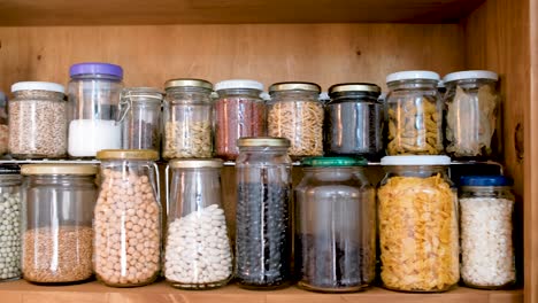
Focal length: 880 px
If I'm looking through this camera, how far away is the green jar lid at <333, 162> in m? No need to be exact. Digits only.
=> 1.06
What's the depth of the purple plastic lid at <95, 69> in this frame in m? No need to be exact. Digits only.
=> 1.17
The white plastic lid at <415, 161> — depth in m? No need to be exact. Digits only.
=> 1.08
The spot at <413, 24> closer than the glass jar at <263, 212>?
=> No.
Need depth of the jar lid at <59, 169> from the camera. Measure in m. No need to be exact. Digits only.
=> 1.10
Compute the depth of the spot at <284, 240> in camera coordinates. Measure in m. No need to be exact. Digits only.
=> 1.09
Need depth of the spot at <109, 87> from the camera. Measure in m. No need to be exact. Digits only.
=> 1.19
